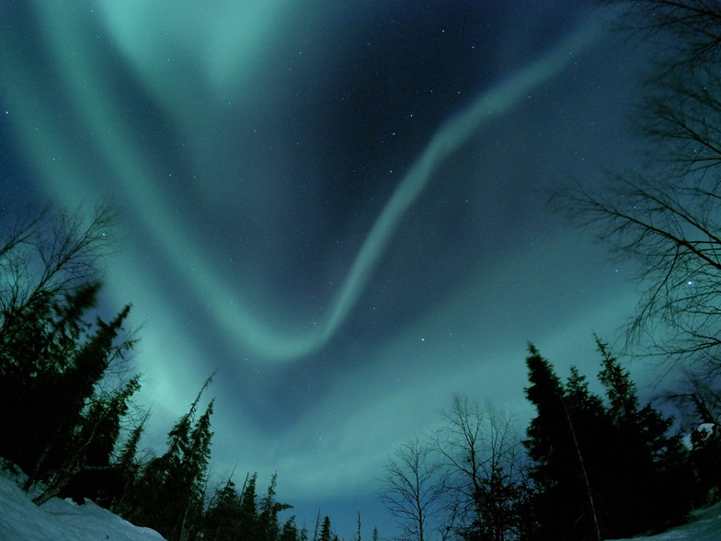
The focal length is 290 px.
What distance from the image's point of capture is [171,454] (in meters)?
28.7

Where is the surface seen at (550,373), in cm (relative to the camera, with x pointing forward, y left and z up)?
(1709, -1125, -608)

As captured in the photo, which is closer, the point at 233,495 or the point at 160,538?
the point at 160,538

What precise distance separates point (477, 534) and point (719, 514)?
9.26m

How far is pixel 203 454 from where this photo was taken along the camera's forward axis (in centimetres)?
3145

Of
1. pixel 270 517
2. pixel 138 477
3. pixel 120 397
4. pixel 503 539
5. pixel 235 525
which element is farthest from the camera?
pixel 270 517

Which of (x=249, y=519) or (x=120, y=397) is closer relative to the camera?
(x=120, y=397)

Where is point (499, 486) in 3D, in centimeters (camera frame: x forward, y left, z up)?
(1465, -707, -1095)

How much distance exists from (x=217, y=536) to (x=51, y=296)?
3834cm

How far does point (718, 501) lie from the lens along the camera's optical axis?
12.0m

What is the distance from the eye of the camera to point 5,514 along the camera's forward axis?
22.4 ft

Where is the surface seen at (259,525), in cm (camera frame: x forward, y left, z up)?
(4288, 1497, -3793)

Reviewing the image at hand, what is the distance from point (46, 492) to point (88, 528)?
318 centimetres

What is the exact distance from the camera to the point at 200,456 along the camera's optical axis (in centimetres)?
3089

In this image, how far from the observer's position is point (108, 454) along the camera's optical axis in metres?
21.3

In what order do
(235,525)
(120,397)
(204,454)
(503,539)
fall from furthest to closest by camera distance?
(235,525)
(204,454)
(120,397)
(503,539)

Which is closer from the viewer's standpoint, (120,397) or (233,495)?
(120,397)

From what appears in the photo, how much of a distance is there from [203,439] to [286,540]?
29114mm

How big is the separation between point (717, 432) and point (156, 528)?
5475cm

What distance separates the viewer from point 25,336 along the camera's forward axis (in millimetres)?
11391

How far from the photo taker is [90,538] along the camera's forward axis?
1085 cm

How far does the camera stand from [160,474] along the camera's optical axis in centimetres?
2748

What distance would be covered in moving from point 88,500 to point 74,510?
4.18 metres
